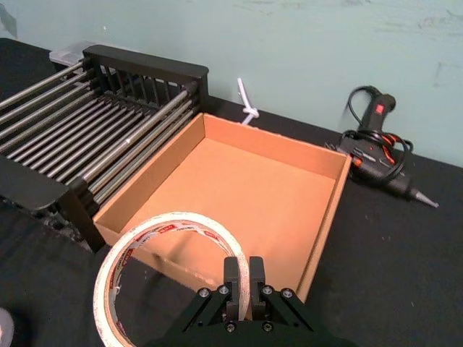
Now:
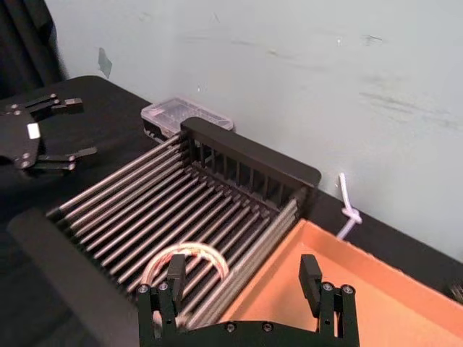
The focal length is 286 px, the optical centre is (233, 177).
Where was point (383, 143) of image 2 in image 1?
[260, 38]
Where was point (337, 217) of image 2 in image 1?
[239, 116]
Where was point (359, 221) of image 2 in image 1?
[257, 115]
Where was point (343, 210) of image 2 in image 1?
[244, 109]
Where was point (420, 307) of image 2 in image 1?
[299, 162]
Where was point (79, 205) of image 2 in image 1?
out of view
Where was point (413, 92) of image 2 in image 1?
out of view
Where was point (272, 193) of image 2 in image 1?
hidden
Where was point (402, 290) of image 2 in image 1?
[284, 152]
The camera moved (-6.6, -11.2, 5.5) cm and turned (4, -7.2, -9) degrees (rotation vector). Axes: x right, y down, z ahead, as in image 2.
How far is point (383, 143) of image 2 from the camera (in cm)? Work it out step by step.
Same point in image 1: (260, 38)
Lens distortion: small
Corrected for the turn = (260, 38) rotated by (-4, 7.2, 9) degrees = (315, 67)
Shift in y = 67 - 143 = -76 px
Pixels from centre = 67 - 177 = -110 px
Depth = (focal length * move down - pixels from centre * move ahead) / shift = (286 * (-11.2) - (-110) * 5.5) / (-76) = (-3203.2 - (-605)) / (-76) = -2598.2 / (-76) = 34.2 cm
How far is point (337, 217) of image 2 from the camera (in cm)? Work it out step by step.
Same point in image 1: (239, 116)
Lens distortion: small
Corrected for the turn = (239, 116) rotated by (-4, 7.2, 9) degrees = (283, 140)
Shift in y = 140 - 217 = -77 px
Pixels from centre = 140 - 177 = -37 px
Depth = (focal length * move down - pixels from centre * move ahead) / shift = (286 * (-11.2) - (-37) * 5.5) / (-77) = (-3203.2 - (-203.5)) / (-77) = -2999.7 / (-77) = 39.0 cm
